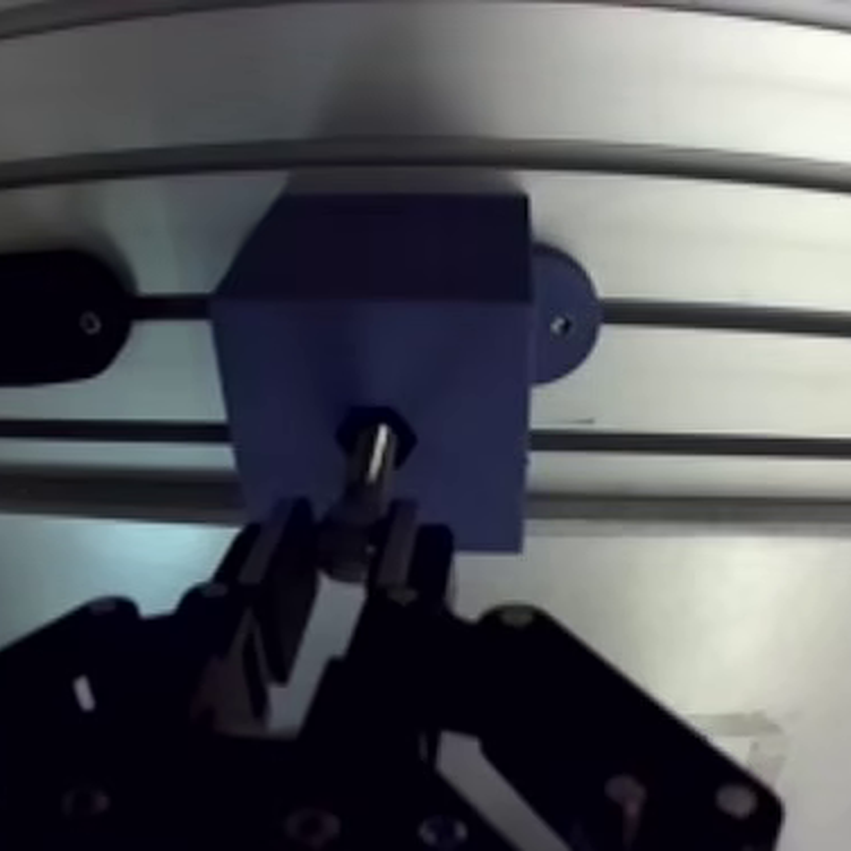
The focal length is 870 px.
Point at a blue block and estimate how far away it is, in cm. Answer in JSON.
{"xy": [374, 311], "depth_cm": 19.1}
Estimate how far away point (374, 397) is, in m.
0.203
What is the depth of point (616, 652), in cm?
34.7
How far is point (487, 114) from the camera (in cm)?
22.9
